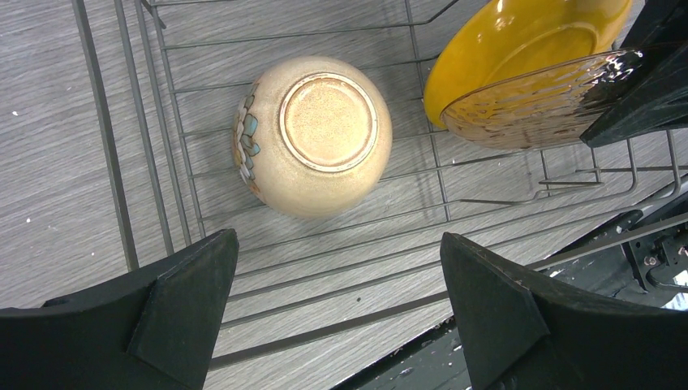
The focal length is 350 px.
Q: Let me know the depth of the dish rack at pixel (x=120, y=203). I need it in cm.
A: 25.2 centimeters.
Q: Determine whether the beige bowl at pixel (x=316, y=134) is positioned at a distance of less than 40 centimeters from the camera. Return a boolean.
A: True
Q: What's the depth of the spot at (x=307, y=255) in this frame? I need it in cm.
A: 28.6 centimeters.
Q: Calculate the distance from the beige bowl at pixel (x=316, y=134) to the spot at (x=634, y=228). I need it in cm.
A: 37.7 centimeters.
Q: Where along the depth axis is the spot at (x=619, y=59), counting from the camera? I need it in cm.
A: 15.8 centimeters.
